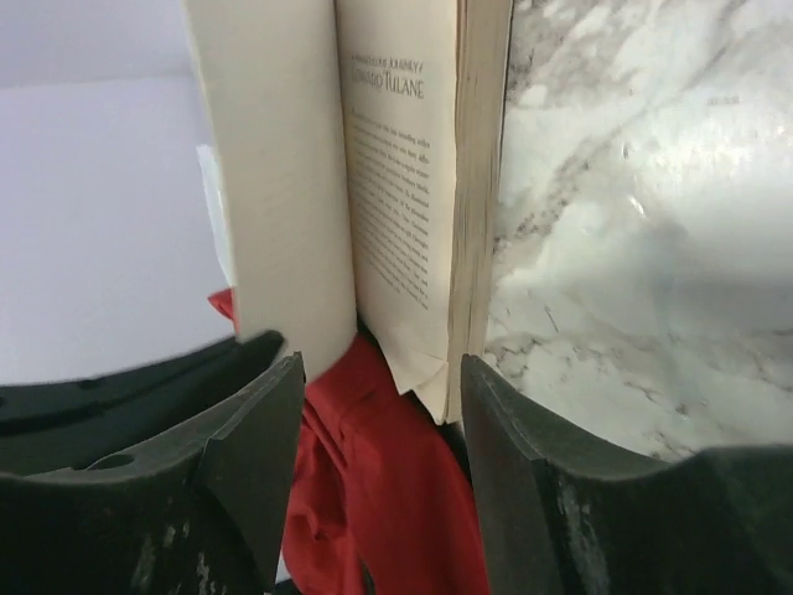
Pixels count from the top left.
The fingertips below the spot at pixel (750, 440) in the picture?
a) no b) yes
a
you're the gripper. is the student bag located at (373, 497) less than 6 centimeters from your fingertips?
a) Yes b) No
b
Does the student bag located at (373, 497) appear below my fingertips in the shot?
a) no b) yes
b
